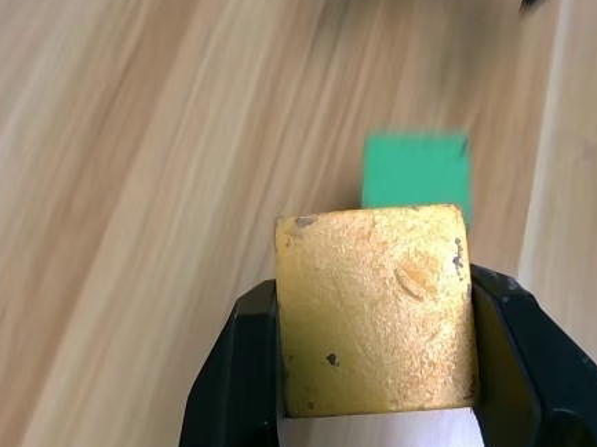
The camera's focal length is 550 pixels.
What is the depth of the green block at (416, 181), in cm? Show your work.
Actual size ≈ 4.2 cm
Opposite edges: (363, 181), (470, 181)
Size in pixels = 470 - 363 = 107 px
Distance = focal length · actual size / size in pixels = 550 · 4.2 / 107 = 21.6 cm
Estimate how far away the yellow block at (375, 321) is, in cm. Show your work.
Actual size ≈ 4.1 cm
Opposite edges: (368, 210), (382, 411)
Size in pixels = √((382 - 368)² + (411 - 210)²) = 201 px
Distance = focal length · actual size / size in pixels = 550 · 4.1 / 201 = 11.2 cm
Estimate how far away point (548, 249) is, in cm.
27.0
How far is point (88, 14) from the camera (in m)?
0.342
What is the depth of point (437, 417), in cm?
25.2
